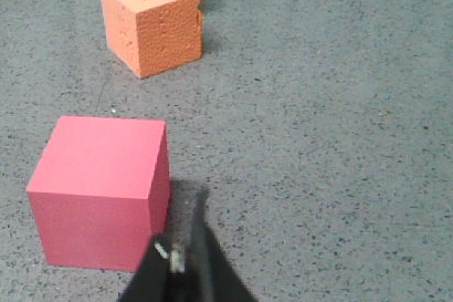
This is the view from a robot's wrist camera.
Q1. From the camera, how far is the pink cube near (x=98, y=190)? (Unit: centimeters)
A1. about 26.6 cm

